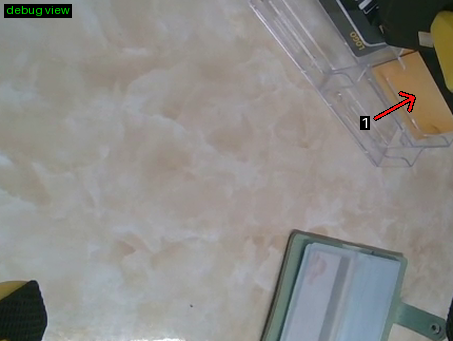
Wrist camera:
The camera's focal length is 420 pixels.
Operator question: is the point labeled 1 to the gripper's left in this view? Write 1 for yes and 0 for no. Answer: 0
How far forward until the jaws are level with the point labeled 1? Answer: Around 8.8 inches
